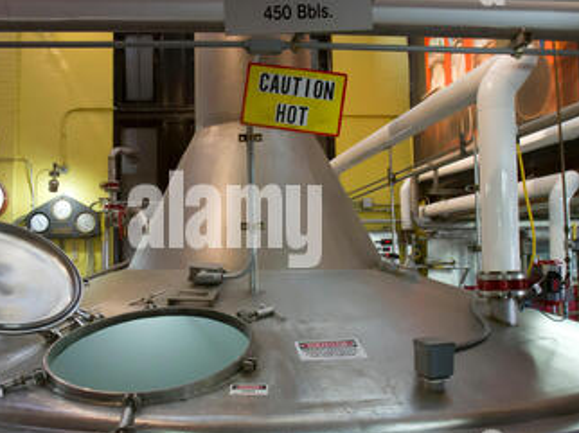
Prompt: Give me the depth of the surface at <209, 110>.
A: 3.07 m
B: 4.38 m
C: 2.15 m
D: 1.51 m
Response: A: 3.07 m

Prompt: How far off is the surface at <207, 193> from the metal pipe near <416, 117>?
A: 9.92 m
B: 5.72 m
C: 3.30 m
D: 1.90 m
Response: D: 1.90 m

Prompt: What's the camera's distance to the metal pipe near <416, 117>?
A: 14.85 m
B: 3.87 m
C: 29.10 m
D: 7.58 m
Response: B: 3.87 m

